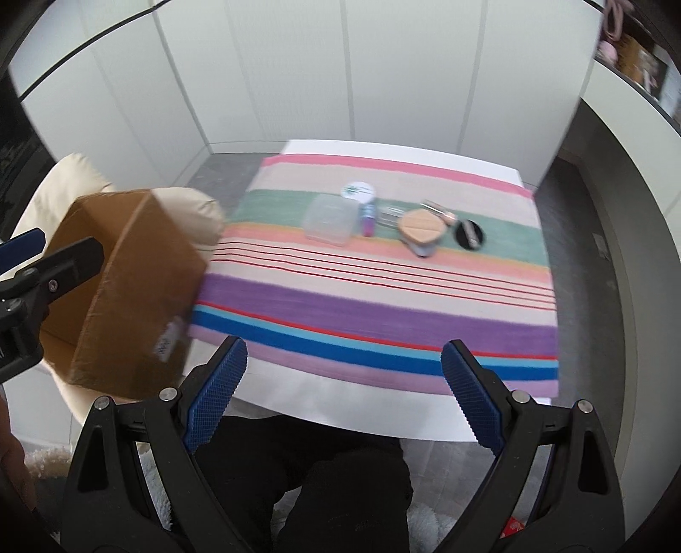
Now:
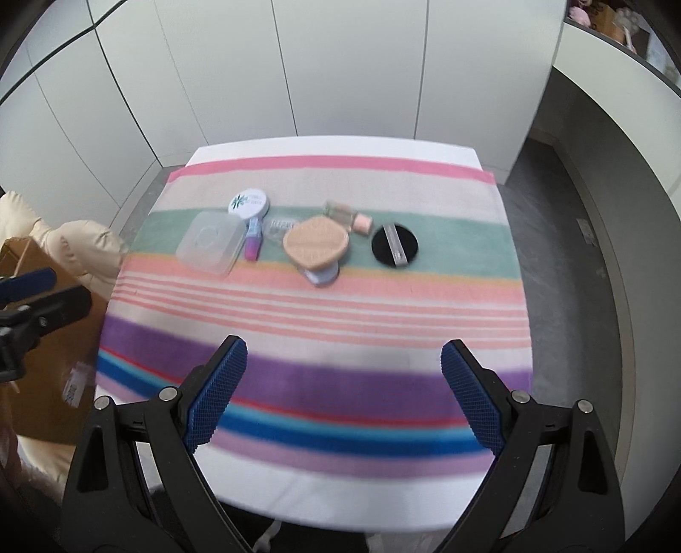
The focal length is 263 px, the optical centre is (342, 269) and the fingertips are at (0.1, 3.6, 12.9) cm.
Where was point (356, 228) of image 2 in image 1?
[445, 220]
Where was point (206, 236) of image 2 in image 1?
[329, 214]
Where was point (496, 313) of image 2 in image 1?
[533, 287]
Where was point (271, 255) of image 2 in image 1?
[381, 233]
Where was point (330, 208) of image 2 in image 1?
[427, 204]
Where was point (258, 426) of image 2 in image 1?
[383, 356]
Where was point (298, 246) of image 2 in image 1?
[412, 227]
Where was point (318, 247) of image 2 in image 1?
[426, 230]
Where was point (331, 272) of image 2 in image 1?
[430, 248]
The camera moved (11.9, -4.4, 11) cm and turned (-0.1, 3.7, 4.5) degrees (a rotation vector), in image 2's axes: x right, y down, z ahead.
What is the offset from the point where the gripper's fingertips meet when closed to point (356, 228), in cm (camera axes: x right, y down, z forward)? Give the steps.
Match in image 1: (445, 220)
Lens distortion: too large to triangulate
Depth: about 30.0 cm
Right of the camera = (x - centre x) * depth / focal length = (356 - 342) * 30.0 / 263 = 1.6 cm
Down from the camera = (y - centre y) * depth / focal length = (228 - 269) * 30.0 / 263 = -4.7 cm
Offset = (right, down, depth) - fingertips = (1.6, -4.7, 30.0) - (0.1, 3.6, 12.9) = (1.5, -8.3, 17.1) cm
Would closing now pinch that exact spot? no
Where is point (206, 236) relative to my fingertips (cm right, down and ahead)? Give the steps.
Match in image 1: (329, 214)
Lens distortion: too large to triangulate
Depth: about 29.9 cm
Right of the camera: about -17.1 cm
Down from the camera: about -4.1 cm
Offset = (right, down, depth) - fingertips = (-17.1, -4.1, 29.9) - (0.1, 3.6, 12.9) = (-17.2, -7.7, 17.0) cm
Would closing now pinch that exact spot? no
